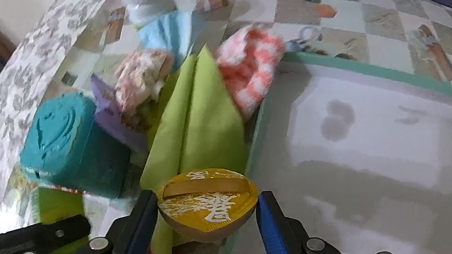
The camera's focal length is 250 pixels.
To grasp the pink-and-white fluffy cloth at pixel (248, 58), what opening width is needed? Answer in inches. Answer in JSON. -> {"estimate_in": 2.2}
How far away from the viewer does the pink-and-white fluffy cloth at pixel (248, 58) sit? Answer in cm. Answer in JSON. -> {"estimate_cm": 21.2}
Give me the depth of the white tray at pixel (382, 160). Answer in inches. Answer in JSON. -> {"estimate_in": 7.3}
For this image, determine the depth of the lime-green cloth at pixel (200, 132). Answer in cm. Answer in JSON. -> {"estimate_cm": 19.5}
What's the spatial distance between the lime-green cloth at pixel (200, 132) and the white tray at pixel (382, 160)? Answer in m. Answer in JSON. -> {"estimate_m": 0.167}
